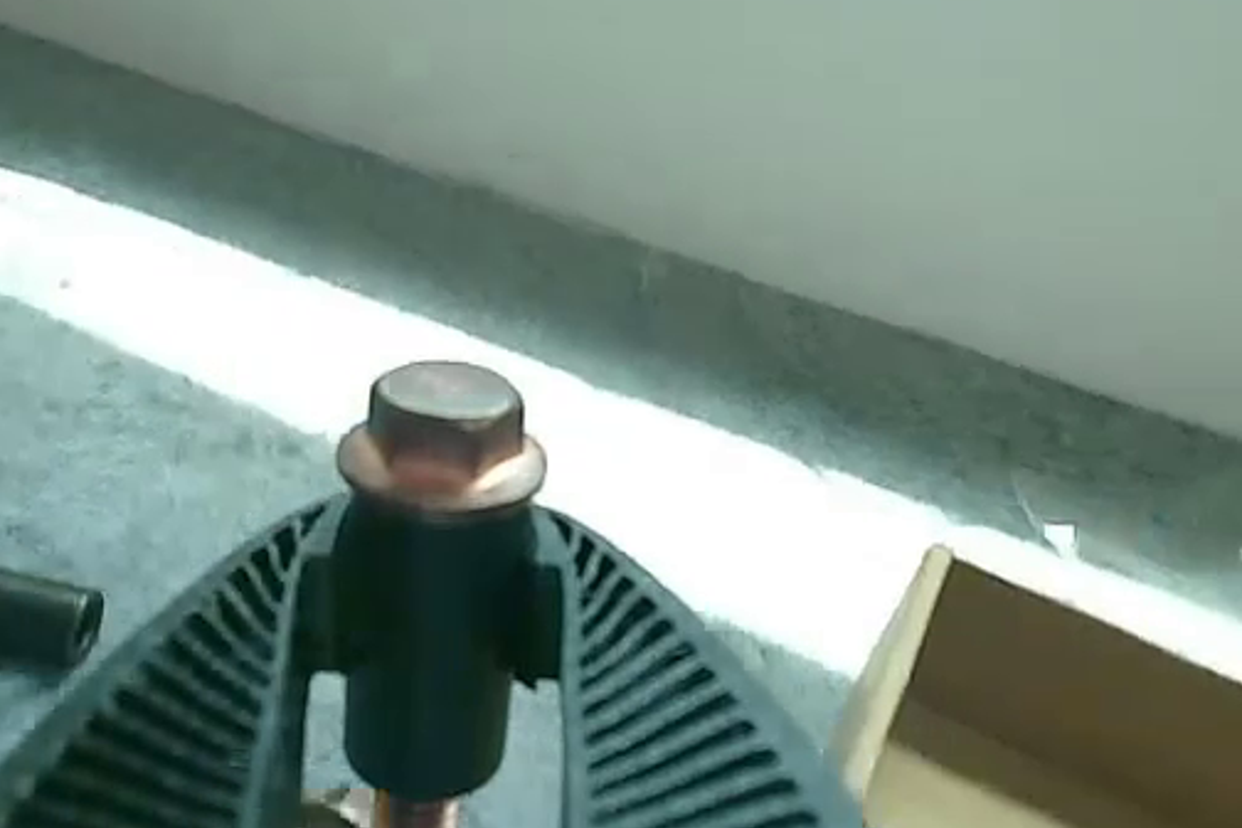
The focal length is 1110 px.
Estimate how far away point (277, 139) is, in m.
0.522
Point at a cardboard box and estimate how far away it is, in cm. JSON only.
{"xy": [1018, 728], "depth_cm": 27.6}
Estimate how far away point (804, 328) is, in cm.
45.2
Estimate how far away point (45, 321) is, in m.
0.365
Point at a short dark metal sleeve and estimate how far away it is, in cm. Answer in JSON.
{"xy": [20, 617], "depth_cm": 24.7}
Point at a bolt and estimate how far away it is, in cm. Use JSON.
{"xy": [444, 449], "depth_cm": 10.9}
